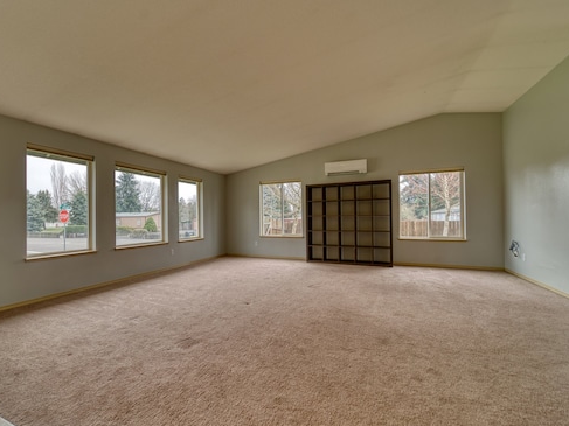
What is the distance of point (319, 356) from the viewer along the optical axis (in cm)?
225

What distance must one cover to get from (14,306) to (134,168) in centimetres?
273

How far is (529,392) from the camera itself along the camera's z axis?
1862mm

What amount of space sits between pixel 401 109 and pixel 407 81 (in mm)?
1233

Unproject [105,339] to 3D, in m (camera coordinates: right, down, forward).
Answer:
(-1.61, 1.13, 2.47)

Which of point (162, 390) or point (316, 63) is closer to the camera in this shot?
point (162, 390)

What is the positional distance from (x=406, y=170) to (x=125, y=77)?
218 inches

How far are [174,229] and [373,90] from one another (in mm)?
4613

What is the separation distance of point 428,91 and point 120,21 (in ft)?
14.7

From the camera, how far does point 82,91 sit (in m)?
2.98

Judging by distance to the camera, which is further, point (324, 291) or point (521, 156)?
point (521, 156)

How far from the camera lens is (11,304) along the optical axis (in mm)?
3281

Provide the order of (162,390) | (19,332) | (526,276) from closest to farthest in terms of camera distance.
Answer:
(162,390)
(19,332)
(526,276)

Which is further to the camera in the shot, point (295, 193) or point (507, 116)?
point (295, 193)

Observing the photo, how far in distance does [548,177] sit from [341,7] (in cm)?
398

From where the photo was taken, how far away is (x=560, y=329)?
291cm

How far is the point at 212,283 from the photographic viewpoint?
4.66 m

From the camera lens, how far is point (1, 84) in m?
2.66

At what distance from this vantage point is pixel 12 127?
334 centimetres

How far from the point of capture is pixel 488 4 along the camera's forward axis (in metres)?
2.83

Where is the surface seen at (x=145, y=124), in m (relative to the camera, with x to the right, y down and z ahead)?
(-2.04, -1.30, 4.05)

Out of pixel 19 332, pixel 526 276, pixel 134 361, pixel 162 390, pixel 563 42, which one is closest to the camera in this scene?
pixel 162 390

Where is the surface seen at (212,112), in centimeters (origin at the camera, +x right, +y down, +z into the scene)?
(-106, -144, 405)
